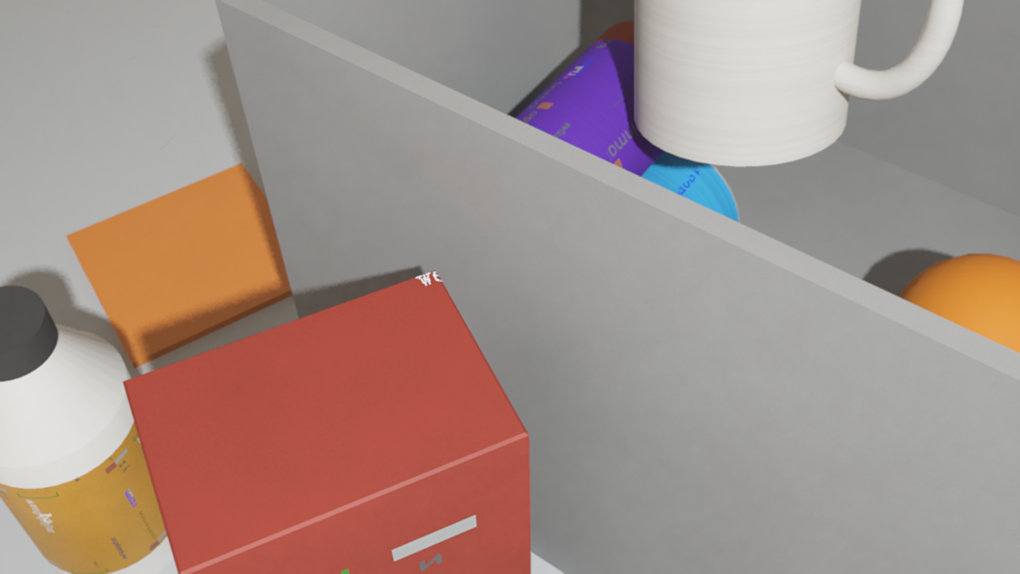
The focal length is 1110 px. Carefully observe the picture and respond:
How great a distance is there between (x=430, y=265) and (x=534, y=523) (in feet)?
0.43

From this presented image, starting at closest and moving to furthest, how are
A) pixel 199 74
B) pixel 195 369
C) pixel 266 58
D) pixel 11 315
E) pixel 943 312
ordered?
pixel 195 369 < pixel 266 58 < pixel 11 315 < pixel 943 312 < pixel 199 74

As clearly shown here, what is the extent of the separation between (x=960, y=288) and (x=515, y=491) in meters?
0.23

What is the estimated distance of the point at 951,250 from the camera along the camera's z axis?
1.789 ft

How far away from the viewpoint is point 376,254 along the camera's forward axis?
366 millimetres

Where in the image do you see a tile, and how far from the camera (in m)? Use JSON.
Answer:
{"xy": [184, 263], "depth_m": 0.549}

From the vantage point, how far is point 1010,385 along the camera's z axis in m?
0.23

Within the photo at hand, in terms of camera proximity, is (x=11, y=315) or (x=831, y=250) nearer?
(x=11, y=315)

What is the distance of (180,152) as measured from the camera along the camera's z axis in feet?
2.00

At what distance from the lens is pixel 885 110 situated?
56.7cm

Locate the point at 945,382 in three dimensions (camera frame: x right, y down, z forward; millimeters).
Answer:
(96, 21, 244)

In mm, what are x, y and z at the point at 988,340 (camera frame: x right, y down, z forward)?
(103, 12, 237)

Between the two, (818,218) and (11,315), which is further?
(818,218)

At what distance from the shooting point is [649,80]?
15.56 inches

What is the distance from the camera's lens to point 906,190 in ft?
1.88

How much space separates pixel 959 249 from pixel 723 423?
0.968ft

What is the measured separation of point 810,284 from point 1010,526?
77mm

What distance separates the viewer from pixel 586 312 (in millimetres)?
313
